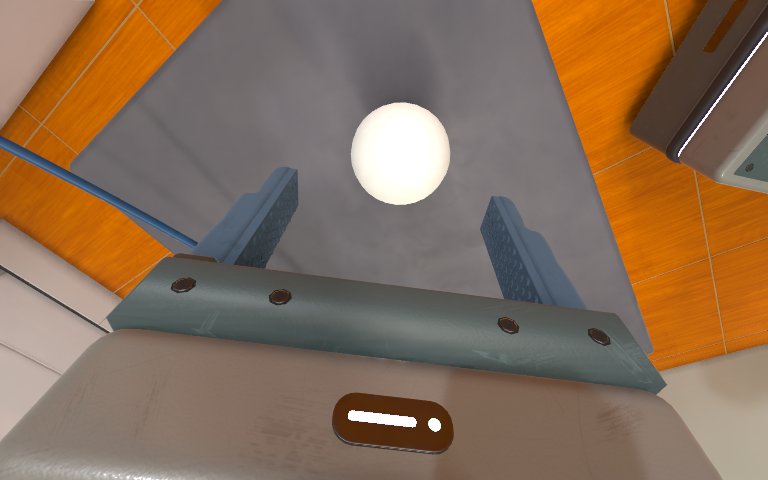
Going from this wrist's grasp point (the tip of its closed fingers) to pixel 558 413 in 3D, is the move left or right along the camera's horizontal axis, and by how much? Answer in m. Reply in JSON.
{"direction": "right", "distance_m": 0.026}

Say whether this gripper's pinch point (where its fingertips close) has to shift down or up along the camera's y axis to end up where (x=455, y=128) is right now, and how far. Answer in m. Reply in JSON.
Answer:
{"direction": "up", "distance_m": 0.068}

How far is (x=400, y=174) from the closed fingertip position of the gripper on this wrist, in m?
0.020

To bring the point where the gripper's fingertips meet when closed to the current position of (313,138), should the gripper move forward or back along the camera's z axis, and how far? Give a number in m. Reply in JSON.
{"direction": "forward", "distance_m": 0.106}

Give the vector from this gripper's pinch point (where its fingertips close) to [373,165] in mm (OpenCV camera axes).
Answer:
(-10, -20, 15)

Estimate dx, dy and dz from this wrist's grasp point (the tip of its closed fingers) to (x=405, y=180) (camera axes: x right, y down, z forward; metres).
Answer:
(0.007, -0.012, 0.015)

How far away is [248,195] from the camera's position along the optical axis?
0.128 m

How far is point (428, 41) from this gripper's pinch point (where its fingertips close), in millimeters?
135

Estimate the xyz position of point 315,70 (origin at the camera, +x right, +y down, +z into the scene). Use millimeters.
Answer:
(-50, -124, 240)

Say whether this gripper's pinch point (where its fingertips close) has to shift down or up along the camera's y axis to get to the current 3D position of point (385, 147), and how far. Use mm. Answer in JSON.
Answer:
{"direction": "up", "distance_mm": 29}

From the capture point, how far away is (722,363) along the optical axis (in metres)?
1.041

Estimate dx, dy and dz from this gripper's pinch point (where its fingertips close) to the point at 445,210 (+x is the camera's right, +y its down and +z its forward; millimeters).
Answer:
(52, -7, 137)

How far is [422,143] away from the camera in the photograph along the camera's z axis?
0.172m

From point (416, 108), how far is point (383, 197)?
5.2 centimetres

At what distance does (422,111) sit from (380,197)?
0.053 meters

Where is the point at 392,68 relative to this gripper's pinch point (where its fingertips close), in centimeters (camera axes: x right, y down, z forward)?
(0.2, -10.3, 7.3)

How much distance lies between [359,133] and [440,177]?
0.052m

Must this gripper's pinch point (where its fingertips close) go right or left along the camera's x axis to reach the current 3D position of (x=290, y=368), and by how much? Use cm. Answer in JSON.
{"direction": "left", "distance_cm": 2.1}

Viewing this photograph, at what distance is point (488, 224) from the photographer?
0.512 ft

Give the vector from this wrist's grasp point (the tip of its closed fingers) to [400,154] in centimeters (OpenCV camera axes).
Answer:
(0.4, -2.5, 0.9)
